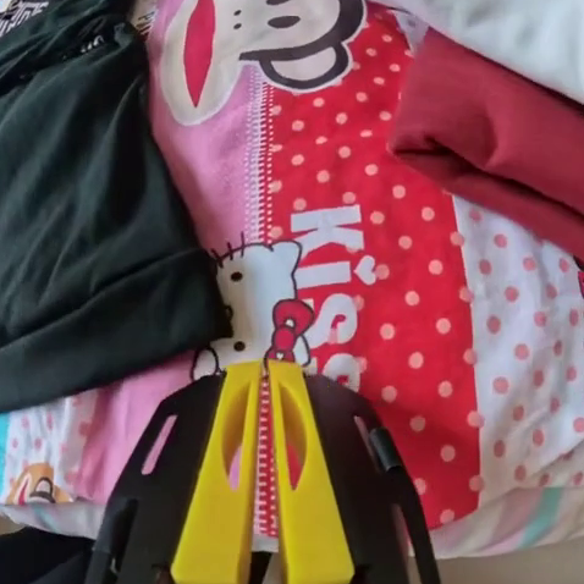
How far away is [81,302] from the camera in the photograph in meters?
0.198

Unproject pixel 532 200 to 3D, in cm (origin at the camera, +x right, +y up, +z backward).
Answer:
(12.0, 5.2, -15.1)

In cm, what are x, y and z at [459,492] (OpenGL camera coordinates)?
(8.2, -8.8, -13.1)

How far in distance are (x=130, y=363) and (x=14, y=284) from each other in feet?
0.464

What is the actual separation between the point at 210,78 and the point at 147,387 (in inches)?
9.02

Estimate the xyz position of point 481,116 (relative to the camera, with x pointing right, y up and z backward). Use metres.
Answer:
(0.088, 0.086, -0.141)

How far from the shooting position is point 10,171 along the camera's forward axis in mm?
251

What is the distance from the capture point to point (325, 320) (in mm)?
172

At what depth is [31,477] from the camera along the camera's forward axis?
162 millimetres

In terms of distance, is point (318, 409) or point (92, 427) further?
point (92, 427)

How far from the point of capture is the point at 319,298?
17.5 cm

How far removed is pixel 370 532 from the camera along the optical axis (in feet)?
0.192

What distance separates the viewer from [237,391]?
99 mm

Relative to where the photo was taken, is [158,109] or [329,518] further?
[158,109]

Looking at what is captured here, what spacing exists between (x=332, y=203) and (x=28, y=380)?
22.6 cm

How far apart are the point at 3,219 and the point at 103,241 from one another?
0.138 m

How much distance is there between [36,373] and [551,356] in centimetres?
31.0

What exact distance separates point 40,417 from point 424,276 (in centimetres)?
25.2

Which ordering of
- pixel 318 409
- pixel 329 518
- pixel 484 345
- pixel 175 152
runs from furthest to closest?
pixel 175 152
pixel 484 345
pixel 318 409
pixel 329 518

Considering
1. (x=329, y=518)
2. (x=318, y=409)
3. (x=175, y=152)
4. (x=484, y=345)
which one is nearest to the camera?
(x=329, y=518)

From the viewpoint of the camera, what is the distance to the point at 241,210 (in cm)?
20.3

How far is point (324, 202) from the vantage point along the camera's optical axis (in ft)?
0.628

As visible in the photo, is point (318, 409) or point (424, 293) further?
point (424, 293)
